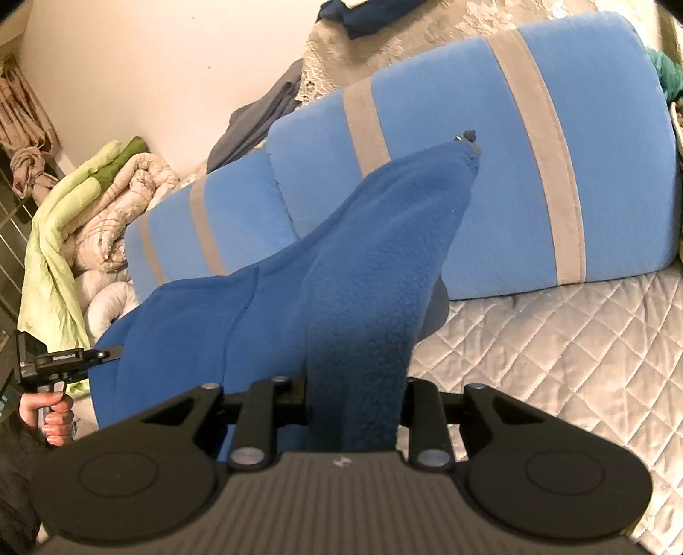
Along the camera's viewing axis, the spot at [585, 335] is 28 centimetres out.
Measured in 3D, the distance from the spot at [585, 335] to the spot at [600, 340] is 2 centimetres.
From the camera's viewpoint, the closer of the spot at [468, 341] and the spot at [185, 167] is the spot at [468, 341].
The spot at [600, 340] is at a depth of 27 centimetres.
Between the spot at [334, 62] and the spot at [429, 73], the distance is 19 centimetres.
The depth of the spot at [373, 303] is 10 centimetres.
